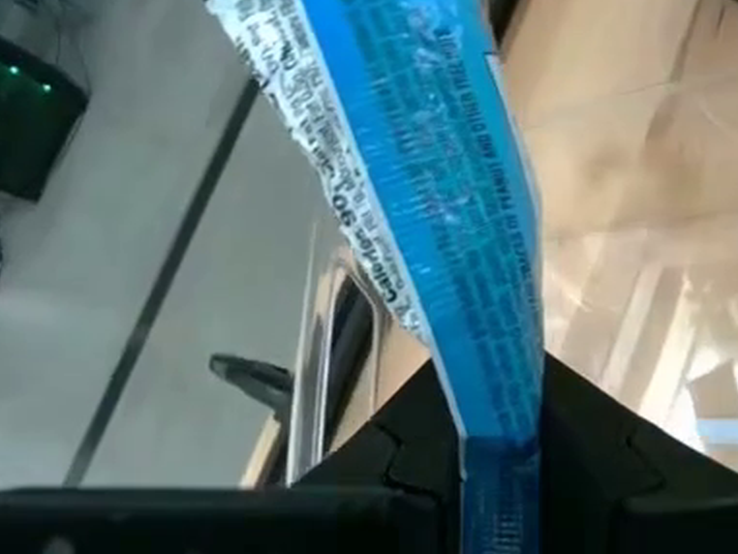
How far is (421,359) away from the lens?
0.991 feet

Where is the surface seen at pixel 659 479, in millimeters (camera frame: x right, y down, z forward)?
(28, 20, 59)

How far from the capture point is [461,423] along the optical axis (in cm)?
7.4

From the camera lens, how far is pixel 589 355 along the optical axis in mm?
255

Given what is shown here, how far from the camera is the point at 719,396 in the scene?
0.729 feet

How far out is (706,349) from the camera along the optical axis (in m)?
0.229

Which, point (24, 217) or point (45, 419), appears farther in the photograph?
point (24, 217)

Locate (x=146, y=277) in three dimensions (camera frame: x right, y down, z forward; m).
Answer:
(-0.617, 0.002, 1.829)

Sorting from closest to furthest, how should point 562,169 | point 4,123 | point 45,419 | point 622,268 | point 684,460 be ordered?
point 684,460 < point 622,268 < point 562,169 < point 45,419 < point 4,123

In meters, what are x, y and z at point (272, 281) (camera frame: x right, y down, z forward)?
(-0.227, 0.011, 1.540)

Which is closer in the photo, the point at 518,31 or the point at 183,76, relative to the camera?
the point at 518,31

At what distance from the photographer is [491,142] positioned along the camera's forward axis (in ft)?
0.240

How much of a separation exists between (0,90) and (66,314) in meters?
0.895

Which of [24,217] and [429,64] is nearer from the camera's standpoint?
[429,64]

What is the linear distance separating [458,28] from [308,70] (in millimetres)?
18

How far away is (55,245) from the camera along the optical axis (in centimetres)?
216.9

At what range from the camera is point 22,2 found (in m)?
2.639

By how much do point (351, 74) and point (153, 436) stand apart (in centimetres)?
167.8

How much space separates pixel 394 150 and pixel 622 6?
11.04 inches

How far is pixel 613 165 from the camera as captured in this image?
27.5 centimetres

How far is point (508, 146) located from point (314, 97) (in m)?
0.024

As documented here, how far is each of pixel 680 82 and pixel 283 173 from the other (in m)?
1.417

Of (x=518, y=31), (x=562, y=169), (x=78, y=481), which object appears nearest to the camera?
(x=562, y=169)
